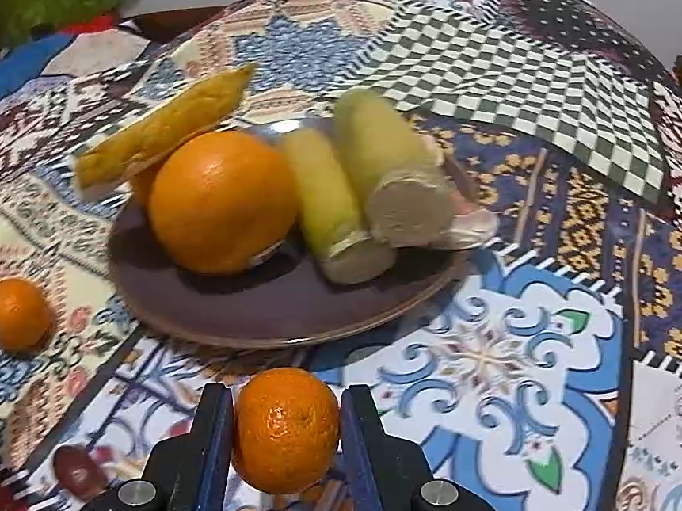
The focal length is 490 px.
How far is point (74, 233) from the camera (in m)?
0.276
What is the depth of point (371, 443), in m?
0.094
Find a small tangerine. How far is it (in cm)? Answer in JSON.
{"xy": [284, 430], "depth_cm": 11.6}
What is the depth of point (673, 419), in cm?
15.9
